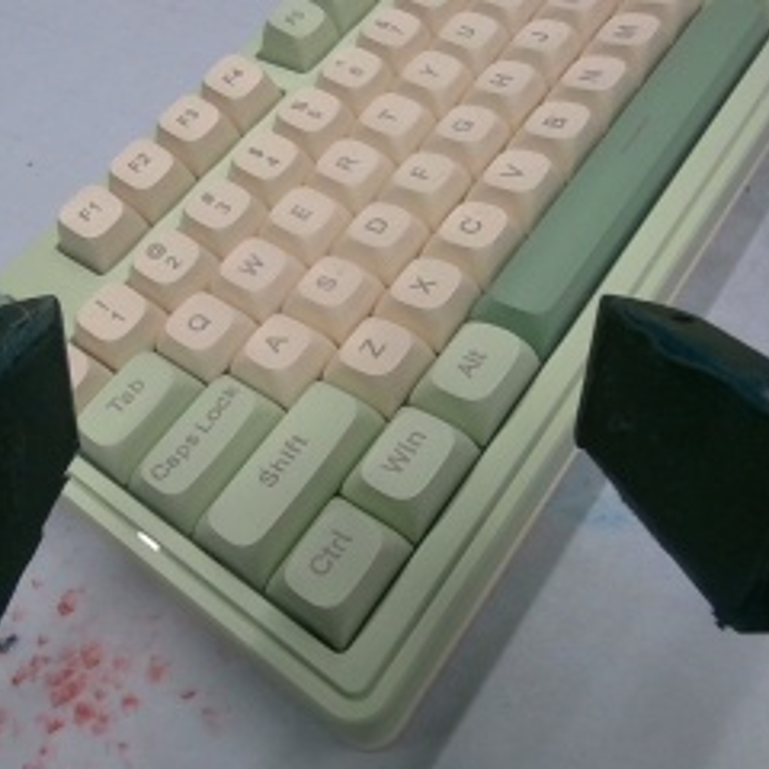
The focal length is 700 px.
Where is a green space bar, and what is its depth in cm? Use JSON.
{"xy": [533, 299], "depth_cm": 14.2}
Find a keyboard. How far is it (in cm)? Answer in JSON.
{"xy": [443, 168], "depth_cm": 16.5}
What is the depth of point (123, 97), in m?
0.272
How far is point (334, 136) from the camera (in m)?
0.181
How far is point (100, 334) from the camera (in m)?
0.156
